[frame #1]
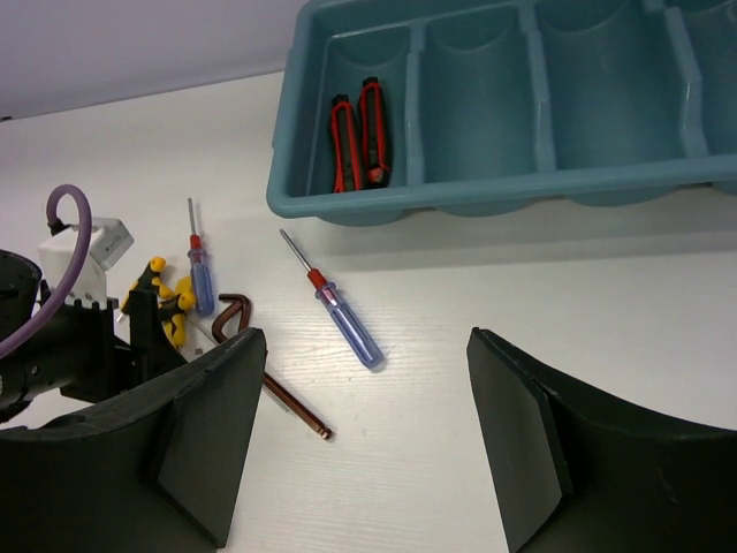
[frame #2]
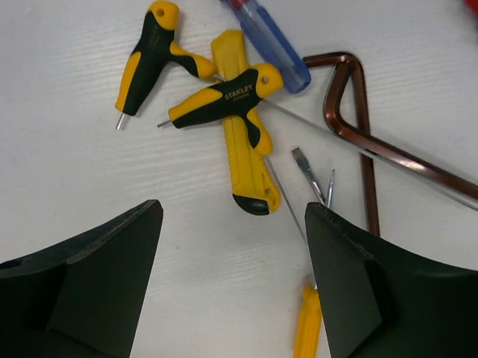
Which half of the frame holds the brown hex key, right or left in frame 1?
Left.
